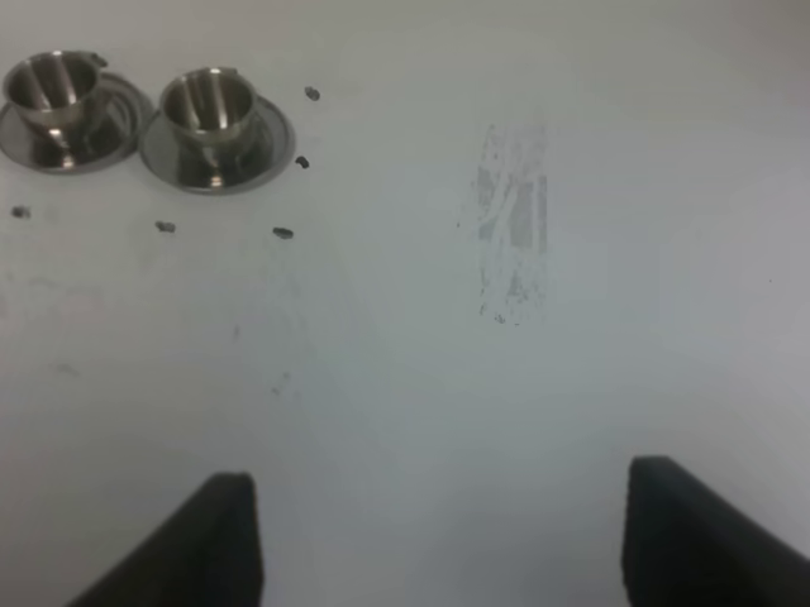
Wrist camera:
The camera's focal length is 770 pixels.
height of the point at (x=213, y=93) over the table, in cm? 2.9 cm
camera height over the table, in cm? 34.9 cm
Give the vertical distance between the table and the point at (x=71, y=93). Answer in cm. 1.7 cm
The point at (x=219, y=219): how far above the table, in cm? 0.0 cm
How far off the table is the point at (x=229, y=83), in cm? 3.5 cm
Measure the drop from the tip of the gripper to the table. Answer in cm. 23.5 cm
